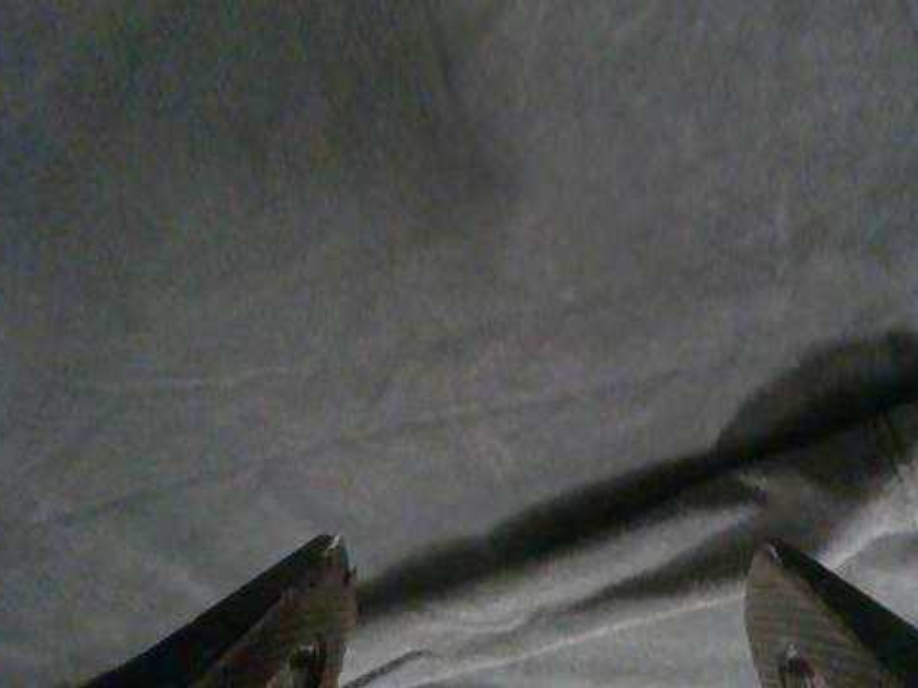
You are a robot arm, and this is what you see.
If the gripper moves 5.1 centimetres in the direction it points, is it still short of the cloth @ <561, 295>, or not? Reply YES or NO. YES
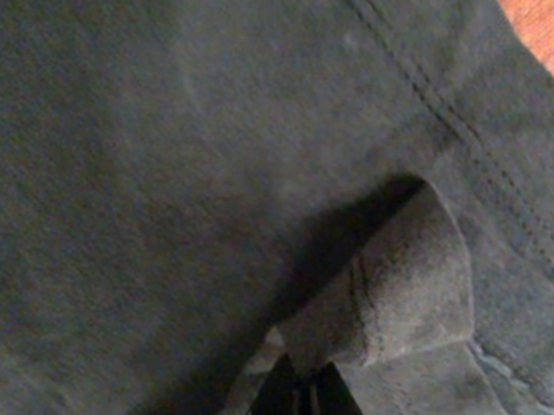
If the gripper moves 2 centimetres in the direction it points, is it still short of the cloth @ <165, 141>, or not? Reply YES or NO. YES
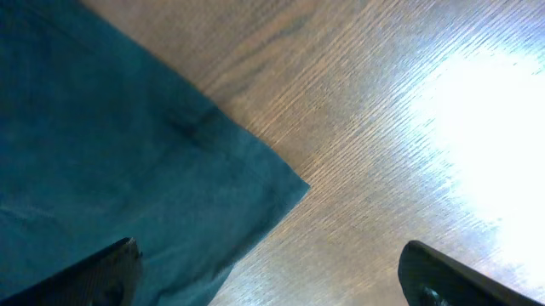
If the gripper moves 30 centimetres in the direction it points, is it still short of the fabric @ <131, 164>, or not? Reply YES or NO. NO
